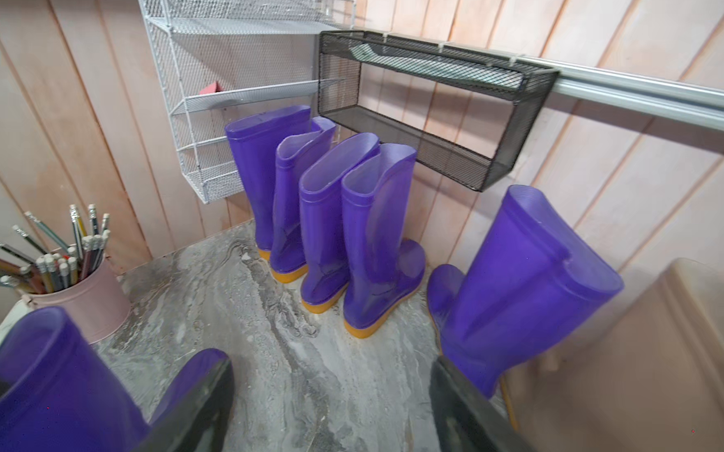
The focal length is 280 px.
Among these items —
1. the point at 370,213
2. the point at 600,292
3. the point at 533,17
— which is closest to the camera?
the point at 600,292

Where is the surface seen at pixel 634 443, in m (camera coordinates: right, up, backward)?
(0.218, -0.164, -0.254)

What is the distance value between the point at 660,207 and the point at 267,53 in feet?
2.199

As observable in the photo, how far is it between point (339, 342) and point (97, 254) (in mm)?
372

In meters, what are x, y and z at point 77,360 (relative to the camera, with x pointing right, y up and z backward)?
(-0.153, -0.068, -0.134)

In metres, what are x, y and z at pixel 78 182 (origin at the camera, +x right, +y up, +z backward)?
(-0.488, 0.070, -0.421)

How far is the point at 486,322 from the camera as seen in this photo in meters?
0.335

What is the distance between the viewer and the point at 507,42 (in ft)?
1.421

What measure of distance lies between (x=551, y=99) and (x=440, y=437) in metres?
0.470

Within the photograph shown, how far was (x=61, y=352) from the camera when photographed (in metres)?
0.126

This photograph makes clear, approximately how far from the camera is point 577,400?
0.313m

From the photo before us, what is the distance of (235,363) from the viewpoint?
40.9cm

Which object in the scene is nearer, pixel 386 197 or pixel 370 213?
pixel 370 213

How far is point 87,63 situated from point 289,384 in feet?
1.799

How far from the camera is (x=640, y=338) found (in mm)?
268

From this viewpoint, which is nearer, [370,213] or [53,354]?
[53,354]

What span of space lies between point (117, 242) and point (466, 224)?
706mm

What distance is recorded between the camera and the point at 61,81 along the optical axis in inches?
14.11

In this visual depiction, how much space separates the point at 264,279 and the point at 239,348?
0.137 meters

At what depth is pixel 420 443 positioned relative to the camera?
1.238ft

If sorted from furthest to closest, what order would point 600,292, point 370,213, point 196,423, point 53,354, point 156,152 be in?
point 156,152
point 370,213
point 600,292
point 53,354
point 196,423

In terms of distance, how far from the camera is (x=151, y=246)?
22.16 inches

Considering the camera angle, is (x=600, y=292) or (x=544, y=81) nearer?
(x=600, y=292)
